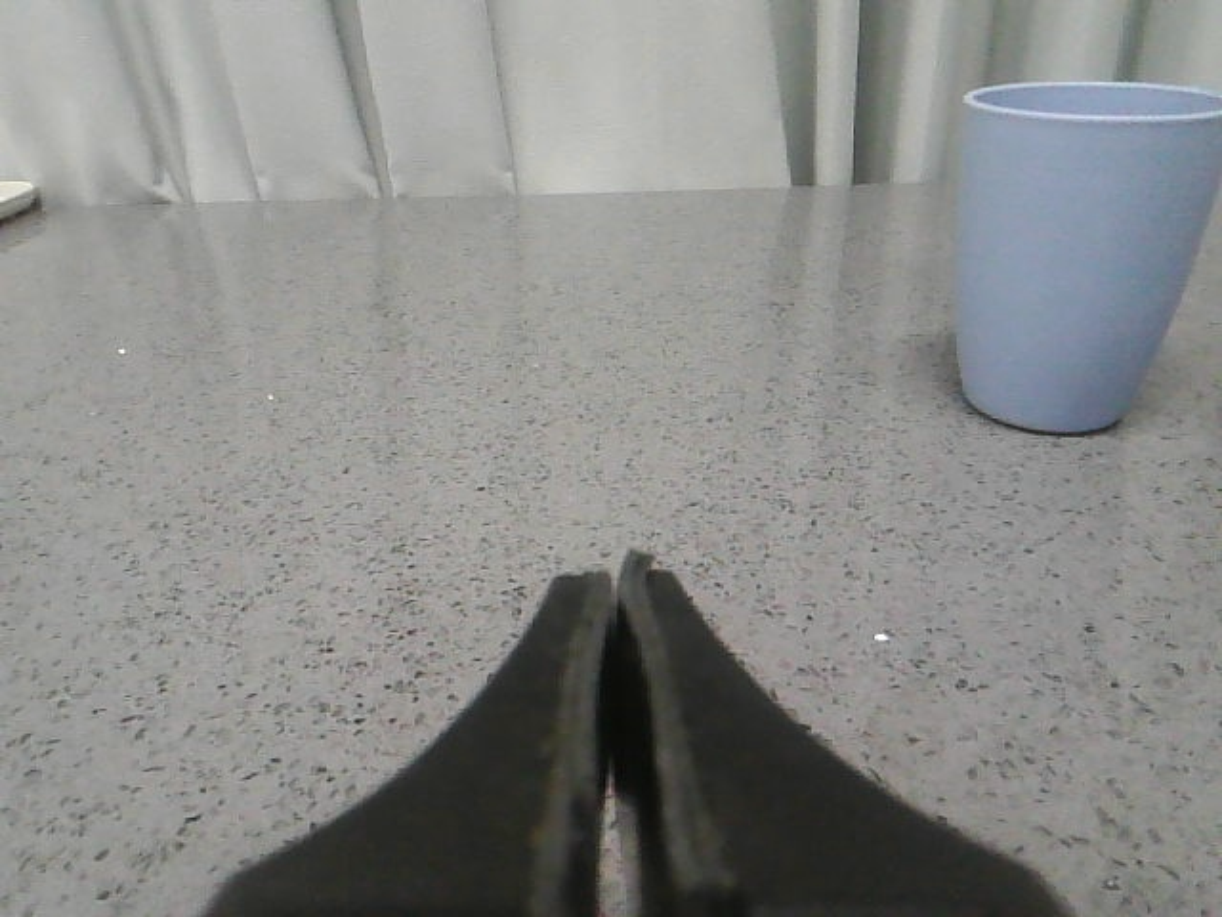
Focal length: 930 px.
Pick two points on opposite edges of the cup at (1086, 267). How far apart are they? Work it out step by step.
True size ≈ 12.0 cm
Edge pixels: (1079, 433), (1094, 82)
Size in pixels = √((1094 - 1079)² + (433 - 82)²) = 351 px
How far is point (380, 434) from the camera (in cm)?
33.5
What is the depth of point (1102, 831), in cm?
17.6
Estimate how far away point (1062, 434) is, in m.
0.32
